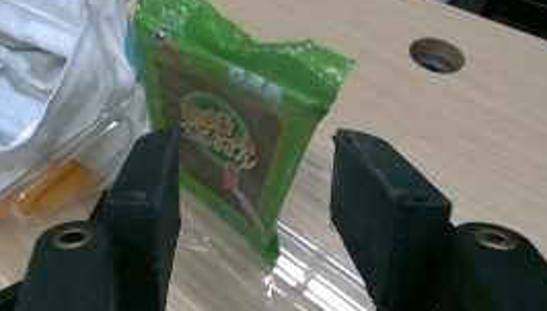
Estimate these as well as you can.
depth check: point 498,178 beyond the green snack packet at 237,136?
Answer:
Yes
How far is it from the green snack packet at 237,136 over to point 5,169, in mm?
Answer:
I'd say 127 millimeters.
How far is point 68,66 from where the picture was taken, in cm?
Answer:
Roughly 23.6 centimeters from the viewpoint.
